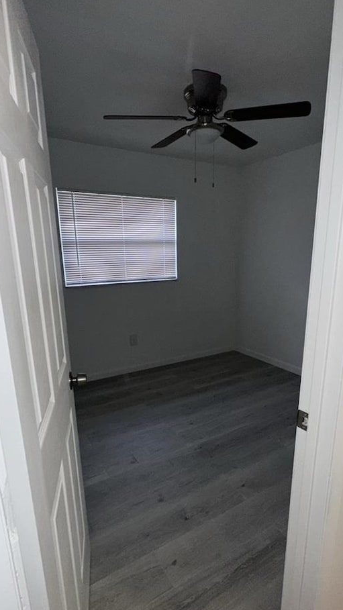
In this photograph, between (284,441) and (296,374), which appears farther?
(296,374)

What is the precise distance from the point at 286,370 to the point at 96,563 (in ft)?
9.51

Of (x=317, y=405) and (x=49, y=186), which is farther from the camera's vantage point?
(x=49, y=186)

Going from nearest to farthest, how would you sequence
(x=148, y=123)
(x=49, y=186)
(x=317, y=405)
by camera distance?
(x=317, y=405) < (x=49, y=186) < (x=148, y=123)

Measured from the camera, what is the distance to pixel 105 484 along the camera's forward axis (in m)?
1.88

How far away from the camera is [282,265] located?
3698 millimetres

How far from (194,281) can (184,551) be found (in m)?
3.01

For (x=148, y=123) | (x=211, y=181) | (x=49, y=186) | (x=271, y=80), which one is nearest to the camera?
(x=49, y=186)

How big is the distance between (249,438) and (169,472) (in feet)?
2.30

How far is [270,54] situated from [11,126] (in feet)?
5.68

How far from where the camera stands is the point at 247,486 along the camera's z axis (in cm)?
181

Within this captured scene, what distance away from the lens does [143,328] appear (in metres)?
3.75

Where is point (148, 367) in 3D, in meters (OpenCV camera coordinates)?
(-0.28, 0.80, 3.81)

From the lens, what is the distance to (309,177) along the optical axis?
10.9 feet

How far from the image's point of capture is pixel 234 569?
1.32 meters

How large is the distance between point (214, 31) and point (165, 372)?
3003 mm

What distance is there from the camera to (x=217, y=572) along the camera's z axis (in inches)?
51.4

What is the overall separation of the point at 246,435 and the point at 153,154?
3.01m

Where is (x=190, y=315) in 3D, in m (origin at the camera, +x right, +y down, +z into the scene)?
(0.26, 0.15, 4.04)

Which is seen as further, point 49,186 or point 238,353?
point 238,353

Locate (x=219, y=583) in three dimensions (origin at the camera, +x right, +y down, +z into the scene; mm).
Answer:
(216, 1247, 1260)

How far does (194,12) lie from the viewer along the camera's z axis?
1.49 m

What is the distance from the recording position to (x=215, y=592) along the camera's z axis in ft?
4.02
